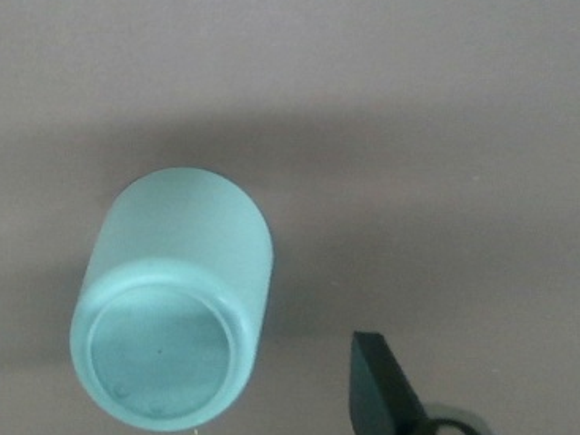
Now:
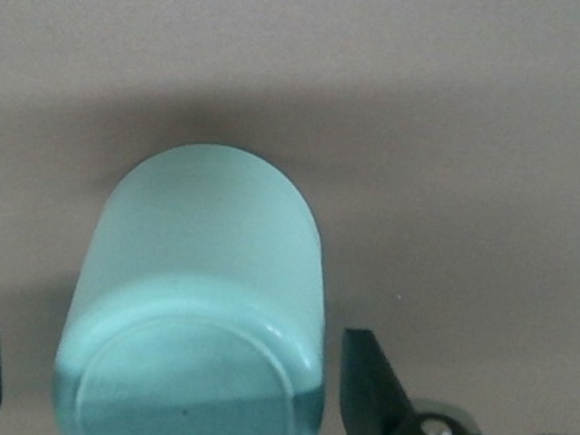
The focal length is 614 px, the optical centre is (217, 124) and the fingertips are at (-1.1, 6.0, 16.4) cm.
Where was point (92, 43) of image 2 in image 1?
[95, 92]
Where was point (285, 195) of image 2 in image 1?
[240, 205]
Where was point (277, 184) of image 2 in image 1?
[235, 197]
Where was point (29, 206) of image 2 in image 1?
[48, 215]
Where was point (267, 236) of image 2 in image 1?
[221, 234]
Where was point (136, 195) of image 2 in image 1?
[128, 205]
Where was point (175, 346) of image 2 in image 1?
[152, 306]
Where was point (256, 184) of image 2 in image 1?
[218, 197]
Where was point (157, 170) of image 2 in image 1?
[144, 187]
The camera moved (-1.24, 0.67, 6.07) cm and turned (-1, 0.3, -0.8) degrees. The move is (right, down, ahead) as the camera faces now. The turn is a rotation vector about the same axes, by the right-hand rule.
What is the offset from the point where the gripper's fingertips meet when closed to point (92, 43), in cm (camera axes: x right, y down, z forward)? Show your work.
In image 1: (95, 92)
Lens distortion: small
Without the rotation = (95, 92) rotated by (1, -0.3, 0.8) degrees = (92, 79)
Parallax in y = 79 - 43 = 36 px
Pixels from centre = 79 - 124 = -45 px
Depth = (focal length · move down - pixels from centre · move ahead) / parallax = (614 · 0.67 - (-45) · 6.07) / 36 = (411.38 - (-273.15)) / 36 = 684.53 / 36 = 19.0 cm
Right of the camera = (x - centre x) · depth / focal length = (92 - 217) · 19.0 / 614 = -3.9 cm
Down from the camera = (y - centre y) · depth / focal length = (43 - 124) · 19.0 / 614 = -2.5 cm
From the fingertips = (right, down, depth) - fingertips = (-3.9, -2.5, 19.0) - (-1.1, 6.0, 16.4) = (-2.8, -8.5, 2.6) cm
Is that point where the fingertips would close? no
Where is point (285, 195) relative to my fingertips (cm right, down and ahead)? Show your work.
In image 1: (240, 205)
Lens distortion: small
Without the rotation = (240, 205) rotated by (1, -0.3, 0.8) degrees = (236, 194)
Parallax in x = 236 - 285 = -49 px
Pixels from centre = 236 - 217 = 19 px
Depth = (focal length · move right - pixels from centre · move ahead) / parallax = (614 · (-1.24) - 19 · 6.07) / (-49) = (-761.36 - 115.33) / (-49) = -876.69 / (-49) = 17.9 cm
Right of the camera = (x - centre x) · depth / focal length = (285 - 217) · 17.9 / 614 = 2.0 cm
Down from the camera = (y - centre y) · depth / focal length = (195 - 124) · 17.9 / 614 = 2.1 cm
From the fingertips = (right, down, depth) - fingertips = (2.0, 2.1, 17.9) - (-1.1, 6.0, 16.4) = (3.1, -3.9, 1.5) cm
Is that point where the fingertips would close? no
